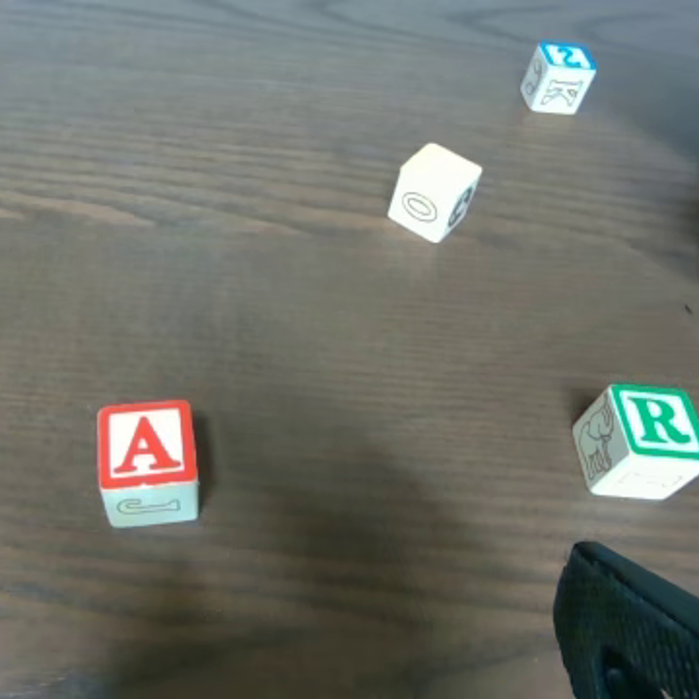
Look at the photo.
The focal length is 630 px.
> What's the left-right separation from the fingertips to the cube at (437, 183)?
80 millimeters to the right
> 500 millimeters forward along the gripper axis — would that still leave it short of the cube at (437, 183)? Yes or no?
no
